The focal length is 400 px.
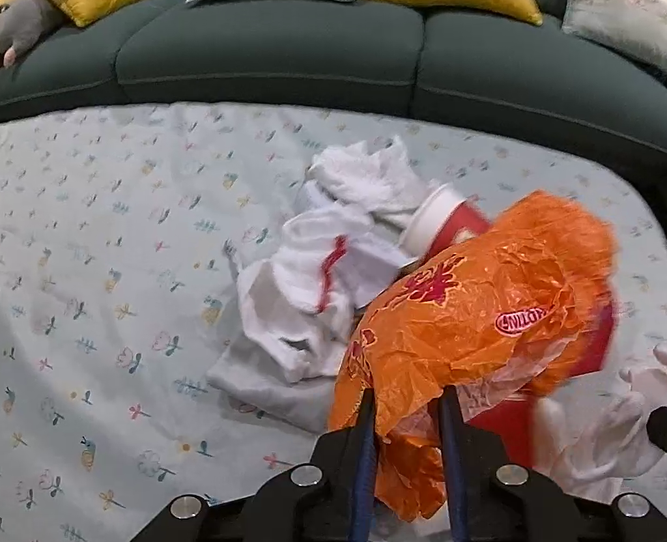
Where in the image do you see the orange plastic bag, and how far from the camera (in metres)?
(473,309), 0.120 metres

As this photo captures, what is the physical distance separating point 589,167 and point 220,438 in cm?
45.7

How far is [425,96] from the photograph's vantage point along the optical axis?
74.6 centimetres

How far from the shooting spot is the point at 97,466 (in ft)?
0.671

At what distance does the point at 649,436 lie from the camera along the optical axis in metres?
0.123

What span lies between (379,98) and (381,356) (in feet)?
2.490

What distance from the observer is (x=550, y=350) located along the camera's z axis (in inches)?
5.04

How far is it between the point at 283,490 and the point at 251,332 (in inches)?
6.86

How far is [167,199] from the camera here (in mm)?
340

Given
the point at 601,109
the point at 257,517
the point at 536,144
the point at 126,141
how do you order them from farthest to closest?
the point at 536,144 → the point at 601,109 → the point at 126,141 → the point at 257,517

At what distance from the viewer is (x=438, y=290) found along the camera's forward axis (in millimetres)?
128

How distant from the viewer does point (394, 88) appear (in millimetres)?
747

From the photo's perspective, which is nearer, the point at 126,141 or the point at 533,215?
the point at 533,215

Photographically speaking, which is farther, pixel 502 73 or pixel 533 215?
pixel 502 73

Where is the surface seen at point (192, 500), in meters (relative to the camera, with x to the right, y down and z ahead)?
(-0.031, 0.045, 0.068)

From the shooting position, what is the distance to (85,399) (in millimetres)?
231

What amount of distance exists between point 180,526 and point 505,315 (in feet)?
0.359

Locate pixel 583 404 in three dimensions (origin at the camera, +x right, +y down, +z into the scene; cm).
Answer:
(16.8, 9.1, 22.5)

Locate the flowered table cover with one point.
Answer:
(49, 296)
